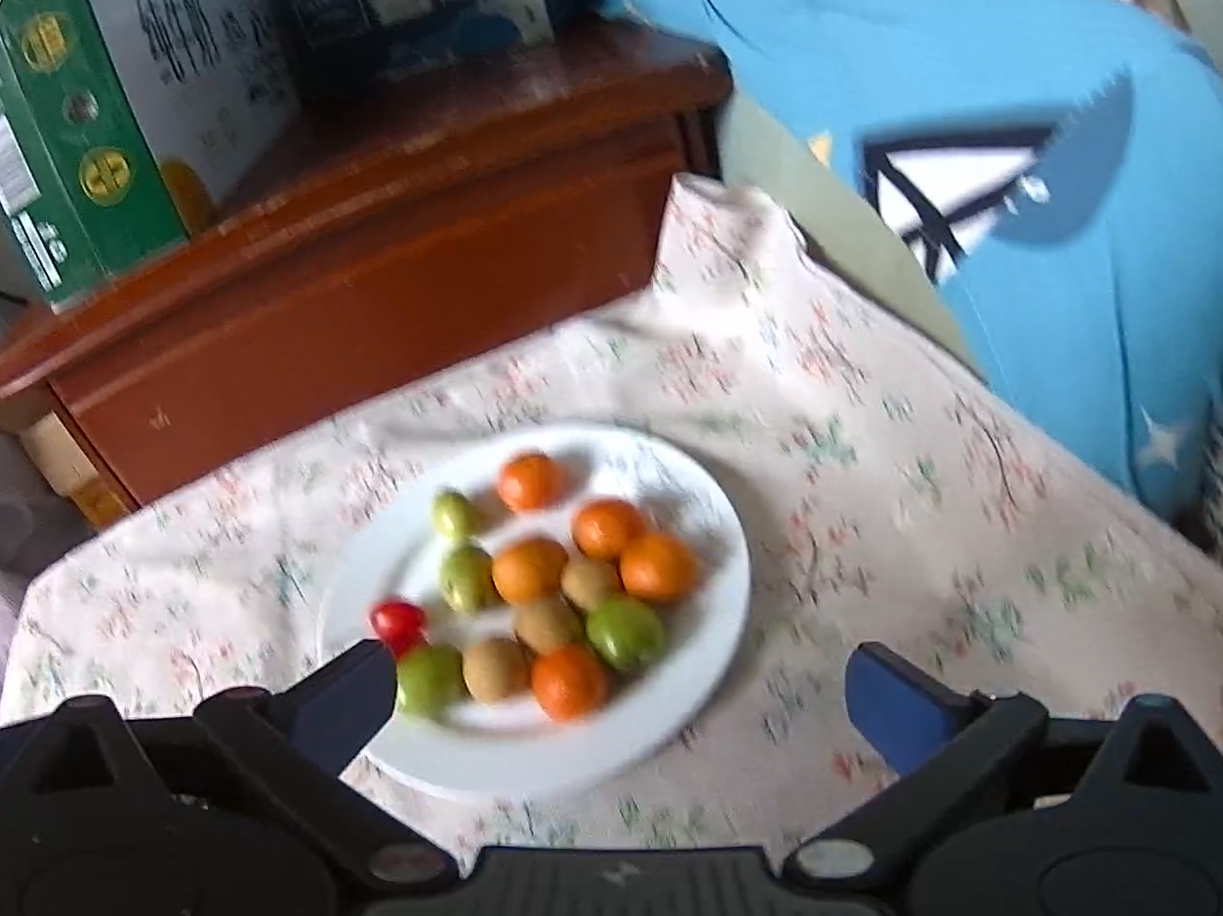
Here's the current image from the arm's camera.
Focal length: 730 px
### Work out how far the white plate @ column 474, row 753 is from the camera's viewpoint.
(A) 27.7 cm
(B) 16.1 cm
A

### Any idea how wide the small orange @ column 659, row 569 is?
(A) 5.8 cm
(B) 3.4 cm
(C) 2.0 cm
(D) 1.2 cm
B

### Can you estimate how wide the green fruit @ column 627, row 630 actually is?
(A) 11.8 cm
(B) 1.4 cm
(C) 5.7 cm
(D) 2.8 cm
D

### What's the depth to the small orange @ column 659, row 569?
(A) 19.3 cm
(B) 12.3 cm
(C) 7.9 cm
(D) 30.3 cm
D

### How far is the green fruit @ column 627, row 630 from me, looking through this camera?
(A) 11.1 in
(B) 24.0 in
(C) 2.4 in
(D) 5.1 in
A

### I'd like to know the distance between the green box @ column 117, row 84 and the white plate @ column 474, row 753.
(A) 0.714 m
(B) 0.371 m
B

